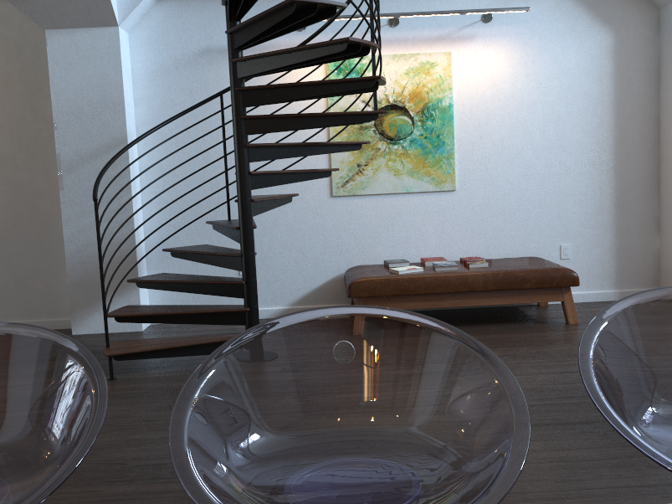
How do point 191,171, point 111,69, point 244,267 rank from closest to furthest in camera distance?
1. point 244,267
2. point 111,69
3. point 191,171

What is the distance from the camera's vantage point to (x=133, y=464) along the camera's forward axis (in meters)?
3.34

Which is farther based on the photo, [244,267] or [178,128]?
[178,128]

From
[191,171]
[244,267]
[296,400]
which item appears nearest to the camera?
[296,400]

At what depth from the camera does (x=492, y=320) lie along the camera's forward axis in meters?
6.09

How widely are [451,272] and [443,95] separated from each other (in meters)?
1.67

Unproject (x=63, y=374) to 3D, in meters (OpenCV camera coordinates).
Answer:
(-0.47, 0.21, 1.27)

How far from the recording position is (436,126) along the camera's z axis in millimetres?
6501

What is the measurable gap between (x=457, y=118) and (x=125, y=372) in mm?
3523

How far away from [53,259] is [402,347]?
5.90 metres

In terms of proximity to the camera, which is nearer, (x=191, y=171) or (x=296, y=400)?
(x=296, y=400)

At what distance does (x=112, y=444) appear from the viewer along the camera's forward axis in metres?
3.62

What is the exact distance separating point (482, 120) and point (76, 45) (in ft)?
11.4

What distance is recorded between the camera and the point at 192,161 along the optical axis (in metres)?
6.52

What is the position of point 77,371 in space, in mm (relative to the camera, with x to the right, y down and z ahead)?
(-435, 201, 1249)

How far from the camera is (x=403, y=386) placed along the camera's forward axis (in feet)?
4.20

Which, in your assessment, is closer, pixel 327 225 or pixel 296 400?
pixel 296 400

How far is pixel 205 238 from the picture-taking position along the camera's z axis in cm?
659

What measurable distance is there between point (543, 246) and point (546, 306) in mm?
540

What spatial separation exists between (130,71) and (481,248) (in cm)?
343

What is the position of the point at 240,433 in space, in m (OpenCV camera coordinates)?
(-0.15, 0.29, 1.20)

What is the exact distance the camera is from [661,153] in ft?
21.4

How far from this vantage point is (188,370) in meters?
4.96
